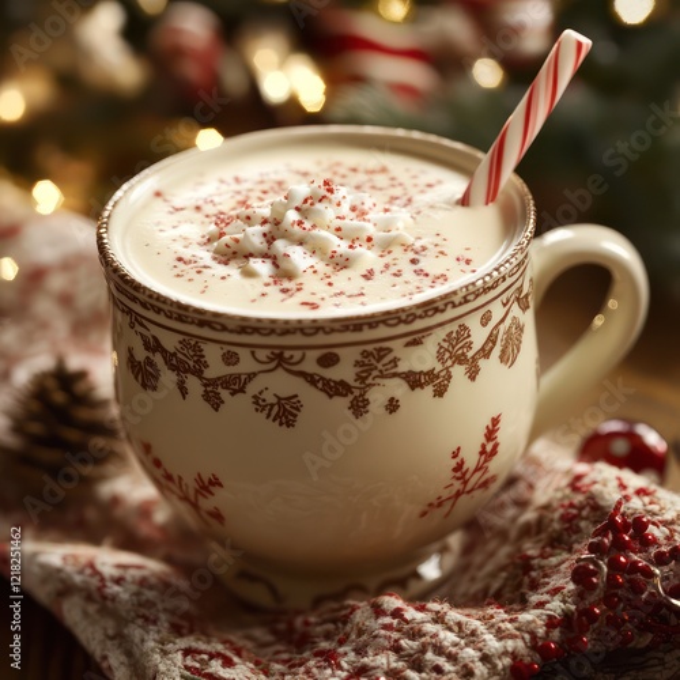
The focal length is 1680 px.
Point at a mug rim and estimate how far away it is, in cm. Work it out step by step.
Location: (350, 316)
Edges: (97, 246), (533, 230)
Span in pixels = √((533 - 97)² + (246 - 230)²) = 436 px
True span ≈ 9.8 cm
Depth = focal length · true span / span in pixels = 1680 · 9.8 / 436 = 37.8 cm
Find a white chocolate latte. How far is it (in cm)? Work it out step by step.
Location: (305, 229)
Edges: (109, 229), (517, 221)
Span in pixels = √((517 - 109)² + (229 - 221)²) = 408 px
True span ≈ 9.6 cm
Depth = focal length · true span / span in pixels = 1680 · 9.6 / 408 = 39.5 cm
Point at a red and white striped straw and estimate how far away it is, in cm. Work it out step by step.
Location: (527, 119)
Edges: (472, 204), (581, 36)
Span in pixels = √((581 - 472)² + (204 - 36)²) = 200 px
True span ≈ 4.8 cm
Depth = focal length · true span / span in pixels = 1680 · 4.8 / 200 = 40.3 cm
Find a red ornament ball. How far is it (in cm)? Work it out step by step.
Location: (627, 448)
Edges: (586, 438), (667, 456)
Span in pixels = √((667 - 586)² + (456 - 438)²) = 83 px
True span ≈ 2.2 cm
Depth = focal length · true span / span in pixels = 1680 · 2.2 / 83 = 44.5 cm
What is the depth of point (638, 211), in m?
0.522
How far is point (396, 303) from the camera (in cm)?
36.8
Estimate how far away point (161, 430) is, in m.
0.392
